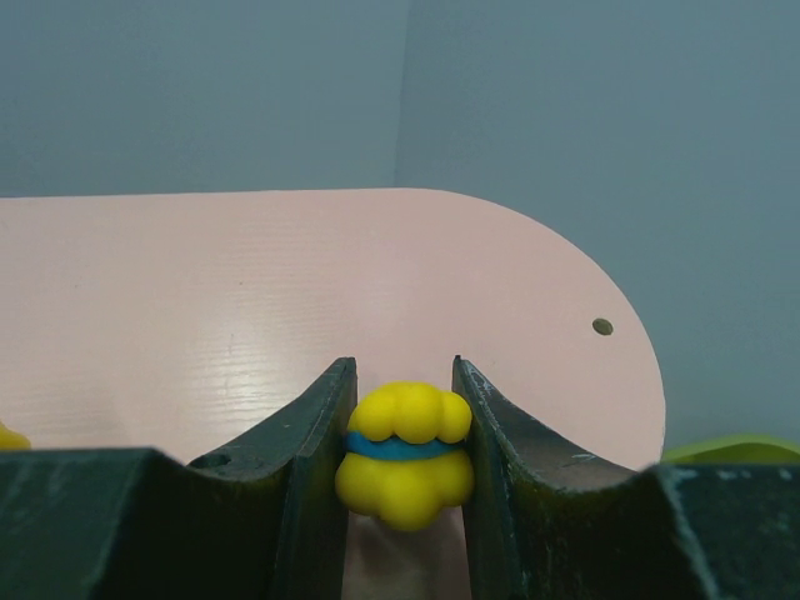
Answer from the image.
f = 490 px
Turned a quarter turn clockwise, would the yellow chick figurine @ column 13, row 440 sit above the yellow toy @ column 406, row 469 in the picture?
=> yes
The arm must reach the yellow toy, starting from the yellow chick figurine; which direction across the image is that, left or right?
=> right
